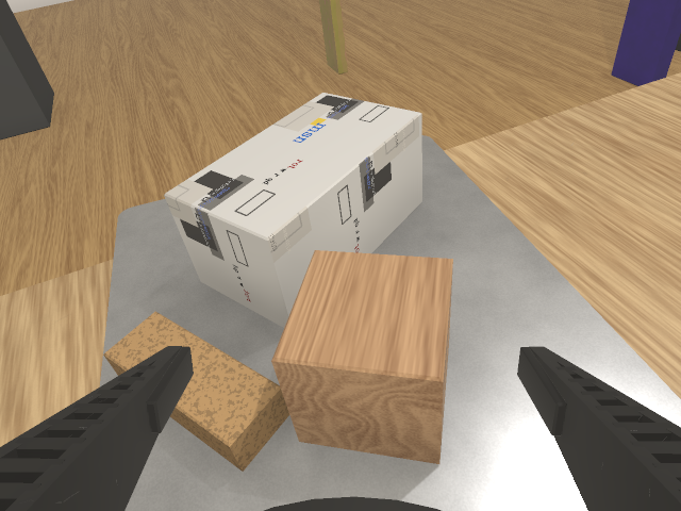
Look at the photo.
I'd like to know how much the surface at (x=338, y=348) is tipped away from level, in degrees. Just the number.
0
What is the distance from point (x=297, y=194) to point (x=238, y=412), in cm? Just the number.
9
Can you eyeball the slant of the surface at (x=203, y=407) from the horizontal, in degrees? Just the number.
0
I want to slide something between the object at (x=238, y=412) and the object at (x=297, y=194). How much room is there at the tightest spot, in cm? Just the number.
3
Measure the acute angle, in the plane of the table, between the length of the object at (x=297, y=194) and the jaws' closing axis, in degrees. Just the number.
54
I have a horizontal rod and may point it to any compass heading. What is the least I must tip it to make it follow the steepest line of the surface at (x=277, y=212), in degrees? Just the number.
0
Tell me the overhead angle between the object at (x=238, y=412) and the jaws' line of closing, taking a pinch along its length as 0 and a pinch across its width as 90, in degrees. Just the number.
35
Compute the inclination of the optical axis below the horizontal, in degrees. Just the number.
41
